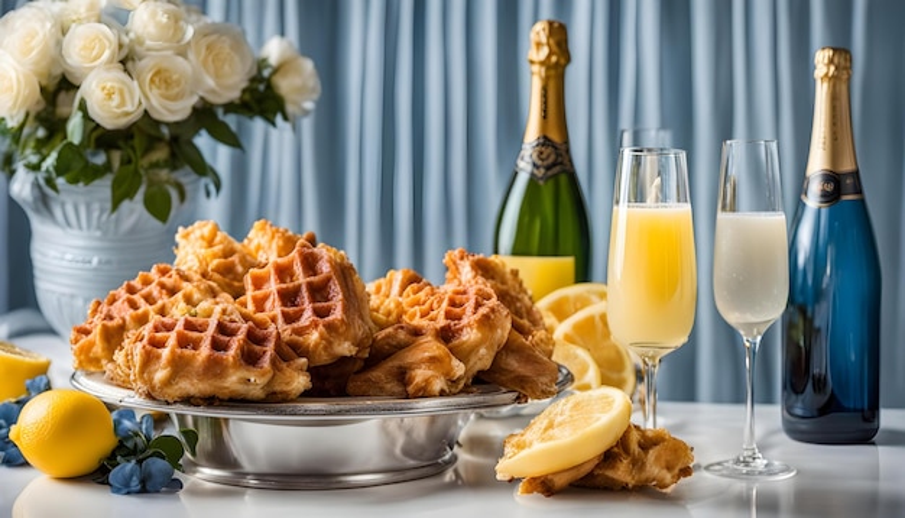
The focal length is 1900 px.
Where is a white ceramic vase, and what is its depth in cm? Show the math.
Position in the image: (90, 242)
Edge pixels: (32, 262), (191, 204)
Apparent size = √((191 - 32)² + (262 - 204)²) = 169 px
Actual size ≈ 15.5 cm
Depth = focal length · actual size / apparent size = 1900 · 15.5 / 169 = 174.3 cm
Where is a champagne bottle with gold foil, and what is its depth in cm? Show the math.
Position in the image: (831, 282)
Edge pixels: (831, 48), (831, 442)
Apparent size = 442 - 48 = 394 px
Actual size ≈ 31.2 cm
Depth = focal length · actual size / apparent size = 1900 · 31.2 / 394 = 150.5 cm
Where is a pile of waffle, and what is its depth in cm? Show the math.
Position in the image: (312, 324)
Edge pixels: (74, 329), (547, 333)
Apparent size = √((547 - 74)² + (333 - 329)²) = 473 px
Actual size ≈ 32.9 cm
Depth = focal length · actual size / apparent size = 1900 · 32.9 / 473 = 132.2 cm
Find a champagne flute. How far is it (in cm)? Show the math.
Position in the image: (751, 277)
Edge pixels: (751, 141), (751, 479)
Apparent size = 479 - 141 = 338 px
Actual size ≈ 25.1 cm
Depth = focal length · actual size / apparent size = 1900 · 25.1 / 338 = 141.1 cm
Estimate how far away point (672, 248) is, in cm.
139.3
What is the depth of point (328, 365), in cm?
132.2
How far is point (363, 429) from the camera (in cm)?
130.9
